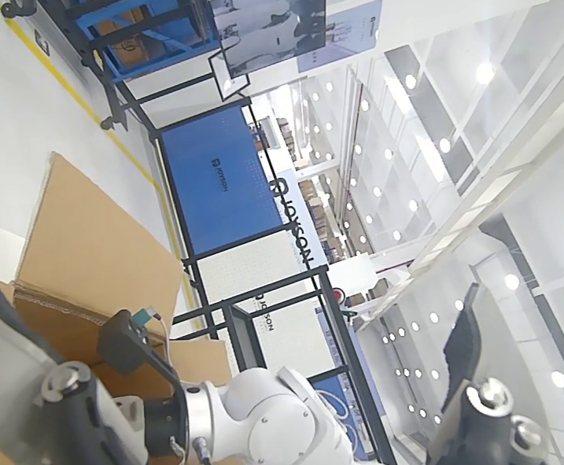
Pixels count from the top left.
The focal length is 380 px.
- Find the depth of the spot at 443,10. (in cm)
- 387.2cm
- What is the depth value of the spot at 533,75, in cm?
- 434.5cm
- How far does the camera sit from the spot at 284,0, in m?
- 2.603m
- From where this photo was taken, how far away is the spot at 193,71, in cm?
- 342.5cm
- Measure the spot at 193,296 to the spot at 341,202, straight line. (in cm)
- 337.6cm
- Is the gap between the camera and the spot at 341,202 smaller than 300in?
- yes
